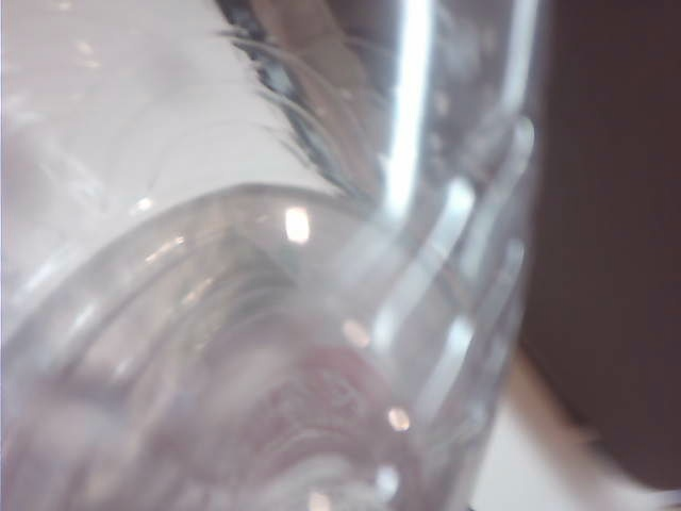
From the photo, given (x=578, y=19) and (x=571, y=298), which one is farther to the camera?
(x=571, y=298)

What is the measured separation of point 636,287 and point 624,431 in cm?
20.8

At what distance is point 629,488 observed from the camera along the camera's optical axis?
0.646 m

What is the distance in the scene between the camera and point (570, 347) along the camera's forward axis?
1.870 feet

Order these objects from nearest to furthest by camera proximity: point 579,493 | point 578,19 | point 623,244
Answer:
point 578,19, point 623,244, point 579,493

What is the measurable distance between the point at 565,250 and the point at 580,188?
7.1cm

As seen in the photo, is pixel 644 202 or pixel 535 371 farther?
pixel 535 371

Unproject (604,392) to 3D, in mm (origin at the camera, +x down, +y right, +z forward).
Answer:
(165, 308, 580)

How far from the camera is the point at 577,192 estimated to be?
1.600 ft

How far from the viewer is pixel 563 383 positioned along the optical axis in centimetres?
60.1

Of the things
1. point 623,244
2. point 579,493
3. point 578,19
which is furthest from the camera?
point 579,493

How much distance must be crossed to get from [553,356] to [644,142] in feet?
0.880

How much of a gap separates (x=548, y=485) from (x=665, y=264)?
26.4cm

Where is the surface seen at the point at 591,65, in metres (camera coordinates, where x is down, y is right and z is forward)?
(-0.169, 0.219, 0.436)

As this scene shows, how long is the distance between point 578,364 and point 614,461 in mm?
162

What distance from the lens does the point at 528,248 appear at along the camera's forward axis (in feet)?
1.757

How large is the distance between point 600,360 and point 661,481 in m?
0.199

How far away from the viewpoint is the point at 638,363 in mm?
541

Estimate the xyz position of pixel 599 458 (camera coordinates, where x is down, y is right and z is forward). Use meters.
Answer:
(0.270, 0.335, 0.643)

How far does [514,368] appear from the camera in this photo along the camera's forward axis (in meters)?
0.599

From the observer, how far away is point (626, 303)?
20.31 inches

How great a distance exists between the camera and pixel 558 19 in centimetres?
43.4

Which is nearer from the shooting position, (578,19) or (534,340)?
(578,19)
